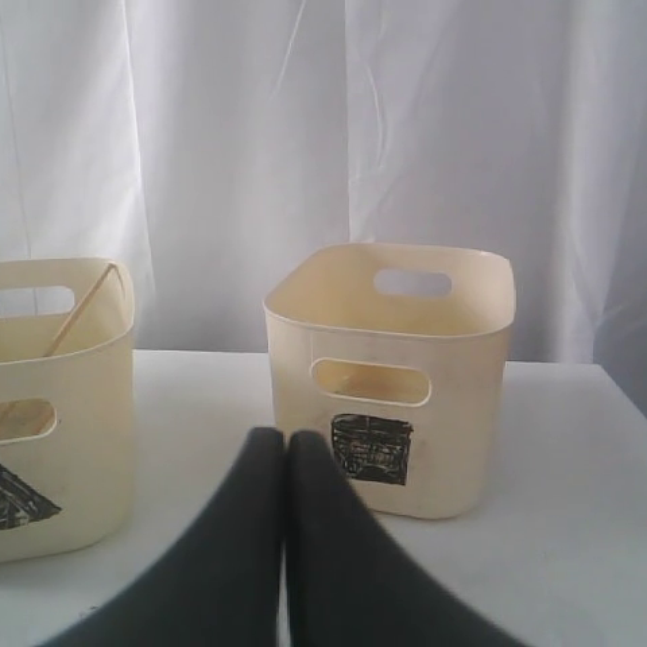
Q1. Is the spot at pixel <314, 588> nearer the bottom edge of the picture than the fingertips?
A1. Yes.

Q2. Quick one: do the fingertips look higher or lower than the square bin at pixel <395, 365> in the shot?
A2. Lower.

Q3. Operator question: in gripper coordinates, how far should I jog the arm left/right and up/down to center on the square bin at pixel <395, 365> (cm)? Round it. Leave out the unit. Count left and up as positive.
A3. -8, -12

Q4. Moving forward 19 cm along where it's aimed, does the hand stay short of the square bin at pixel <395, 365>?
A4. Yes.

